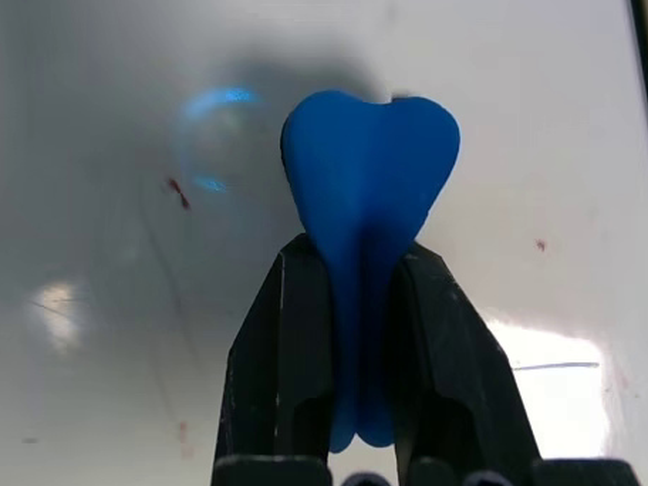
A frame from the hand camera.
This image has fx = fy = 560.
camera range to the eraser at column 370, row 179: 10.9 cm
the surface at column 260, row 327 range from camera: 9.2 cm
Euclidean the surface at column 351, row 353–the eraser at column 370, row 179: 3.4 cm
